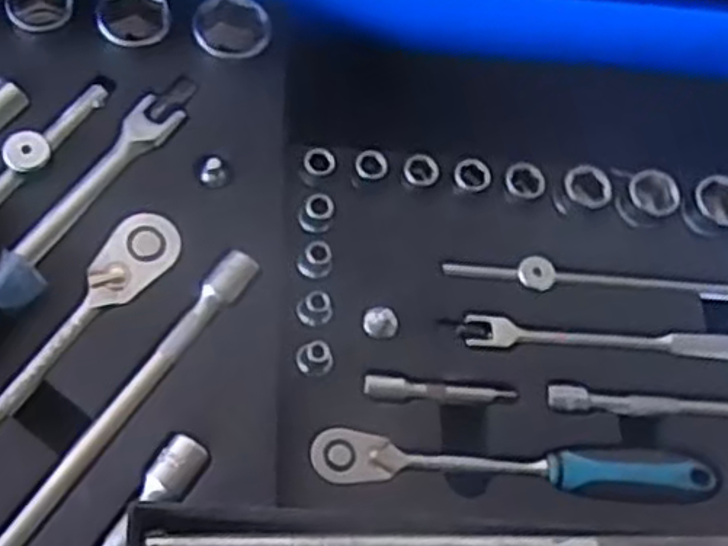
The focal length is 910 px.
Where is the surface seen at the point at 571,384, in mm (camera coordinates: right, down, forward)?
(97, 54, 457)

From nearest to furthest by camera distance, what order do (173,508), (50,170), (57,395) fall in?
1. (173,508)
2. (57,395)
3. (50,170)

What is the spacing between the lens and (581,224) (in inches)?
19.52

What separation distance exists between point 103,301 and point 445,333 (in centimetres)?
16.6

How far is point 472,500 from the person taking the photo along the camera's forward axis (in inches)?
16.50

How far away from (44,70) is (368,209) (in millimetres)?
183

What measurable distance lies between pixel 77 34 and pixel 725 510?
0.40 m

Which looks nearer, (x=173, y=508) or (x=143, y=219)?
(x=173, y=508)

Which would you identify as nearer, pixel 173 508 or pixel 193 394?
pixel 173 508

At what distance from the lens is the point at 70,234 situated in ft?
1.38

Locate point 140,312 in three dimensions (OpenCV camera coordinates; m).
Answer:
(-0.106, 0.019, 0.419)

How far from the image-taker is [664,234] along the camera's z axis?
0.51 metres

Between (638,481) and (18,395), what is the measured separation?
287 mm

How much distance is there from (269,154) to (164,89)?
6.6cm

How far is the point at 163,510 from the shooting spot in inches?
13.30

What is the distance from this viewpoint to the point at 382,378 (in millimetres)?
436

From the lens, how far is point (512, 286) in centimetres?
47.2

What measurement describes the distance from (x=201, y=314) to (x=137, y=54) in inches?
5.92

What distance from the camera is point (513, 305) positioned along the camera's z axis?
1.537 ft

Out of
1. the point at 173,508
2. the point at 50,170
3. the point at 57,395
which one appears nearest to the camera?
the point at 173,508

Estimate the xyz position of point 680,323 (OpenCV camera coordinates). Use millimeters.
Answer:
(153, 26, 483)

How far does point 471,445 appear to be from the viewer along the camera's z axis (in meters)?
0.43
